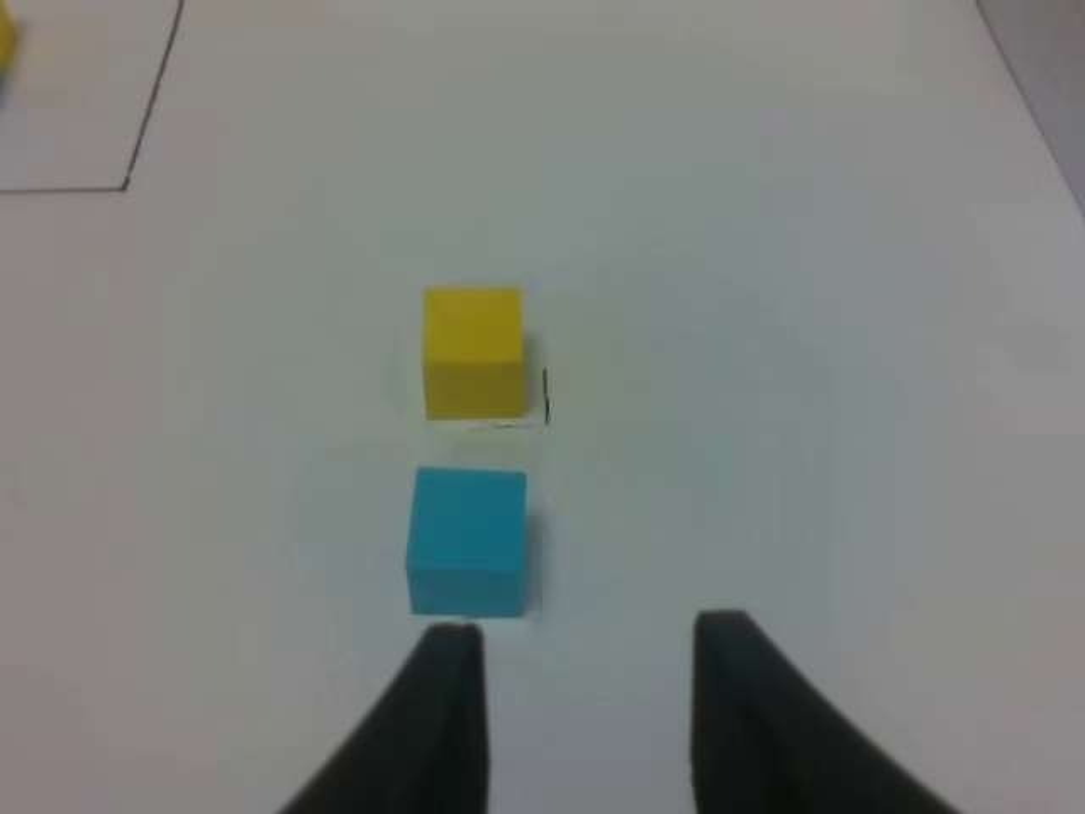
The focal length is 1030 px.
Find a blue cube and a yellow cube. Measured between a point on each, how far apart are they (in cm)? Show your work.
Blue cube: pixel (468, 512), depth ≈ 37.0 cm
Yellow cube: pixel (472, 334), depth ≈ 41.9 cm
Gap in the image plane ≈ 6.8 cm
Depth gap = 41.9 - 37.0 = 4.9 cm
Total distance = sqrt(gap in the image plane^2 + depth gap^2) = sqrt(6.8^2 + 4.9^2) = 8.4 cm
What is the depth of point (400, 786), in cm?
8.3
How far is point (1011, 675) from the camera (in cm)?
38.7
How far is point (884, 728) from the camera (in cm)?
37.0
